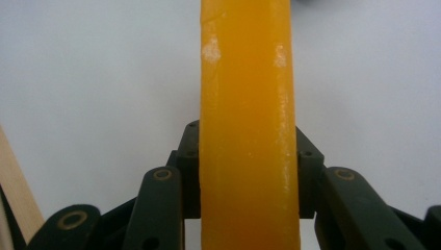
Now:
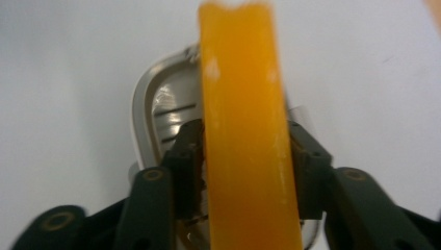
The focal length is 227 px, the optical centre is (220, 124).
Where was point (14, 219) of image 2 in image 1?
[142, 35]
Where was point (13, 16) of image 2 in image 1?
out of view
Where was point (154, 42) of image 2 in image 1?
out of view
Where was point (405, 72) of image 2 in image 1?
out of view
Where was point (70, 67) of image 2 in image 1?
out of view
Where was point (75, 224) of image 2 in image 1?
on the gripper
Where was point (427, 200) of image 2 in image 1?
out of view
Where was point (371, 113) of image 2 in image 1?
out of view
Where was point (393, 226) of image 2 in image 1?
on the gripper
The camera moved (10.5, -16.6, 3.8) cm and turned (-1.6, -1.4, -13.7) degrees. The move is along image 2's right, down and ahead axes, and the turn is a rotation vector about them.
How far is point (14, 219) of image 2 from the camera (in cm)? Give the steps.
Same point in image 1: (142, 35)
Lens distortion: small
Without the rotation = (142, 35) rotated by (1.6, 1.4, 13.7) degrees = (171, 13)
Shift in y = 13 − 219 = -206 px
Pixels from centre = 13 − 124 = -111 px
Depth = (focal length × move down − pixels from centre × move ahead) ÷ shift = (227 × (-16.6) − (-111) × 3.8) ÷ (-206) = (-3768.2 − (-421.8)) ÷ (-206) = -3346.4 ÷ (-206) = 16.2 cm
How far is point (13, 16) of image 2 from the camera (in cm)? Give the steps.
Same point in image 1: out of view, so can't triangulate
Estimated depth ≈ 18.1 cm
